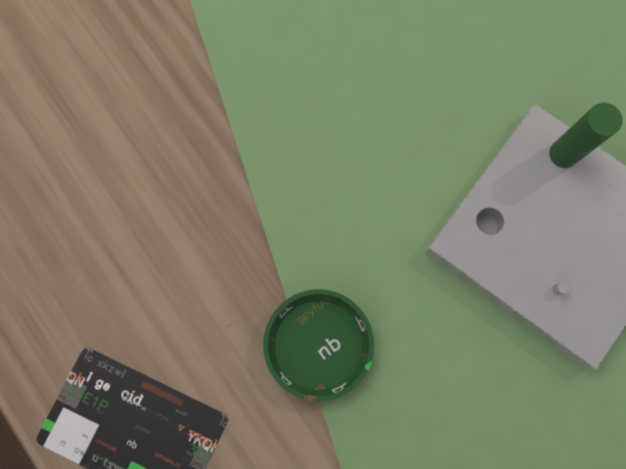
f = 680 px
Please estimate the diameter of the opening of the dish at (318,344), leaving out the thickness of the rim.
~0.05 m.
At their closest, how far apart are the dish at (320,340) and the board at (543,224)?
~0.05 m.
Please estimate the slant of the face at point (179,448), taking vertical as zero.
~90°.
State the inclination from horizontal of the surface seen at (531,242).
~0°.
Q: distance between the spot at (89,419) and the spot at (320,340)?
~0.13 m.
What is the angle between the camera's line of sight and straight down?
~11°.
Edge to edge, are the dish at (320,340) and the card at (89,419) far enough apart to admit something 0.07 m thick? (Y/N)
N.
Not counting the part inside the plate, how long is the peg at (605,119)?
~0.05 m.
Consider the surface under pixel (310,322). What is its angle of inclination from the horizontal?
~0°.
